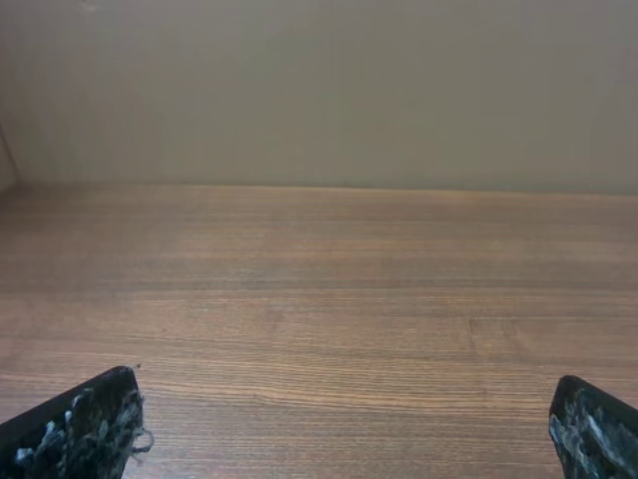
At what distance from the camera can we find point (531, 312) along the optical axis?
0.37 metres

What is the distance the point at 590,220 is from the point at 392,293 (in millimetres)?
301

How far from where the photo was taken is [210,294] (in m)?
0.42

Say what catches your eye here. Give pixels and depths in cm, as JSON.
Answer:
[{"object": "table", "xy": [351, 293], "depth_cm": 41.1}]

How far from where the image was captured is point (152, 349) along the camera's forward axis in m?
0.36

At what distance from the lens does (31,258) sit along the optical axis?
492 millimetres

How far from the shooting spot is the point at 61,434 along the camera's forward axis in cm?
7.3

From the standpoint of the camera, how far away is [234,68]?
580 millimetres

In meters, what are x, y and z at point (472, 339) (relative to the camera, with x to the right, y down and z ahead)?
(0.127, 0.083, 0.347)

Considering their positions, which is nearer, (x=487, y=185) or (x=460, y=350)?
(x=460, y=350)

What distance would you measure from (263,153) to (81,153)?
0.915 ft

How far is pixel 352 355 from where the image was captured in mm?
340

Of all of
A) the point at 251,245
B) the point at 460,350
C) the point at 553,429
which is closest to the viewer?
the point at 553,429

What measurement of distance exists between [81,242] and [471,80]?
20.37 inches

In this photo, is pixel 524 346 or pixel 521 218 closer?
pixel 524 346

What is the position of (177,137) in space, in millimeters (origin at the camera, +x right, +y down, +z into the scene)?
(-204, -147, 640)

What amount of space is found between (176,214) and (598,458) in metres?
0.55

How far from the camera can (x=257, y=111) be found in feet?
1.99
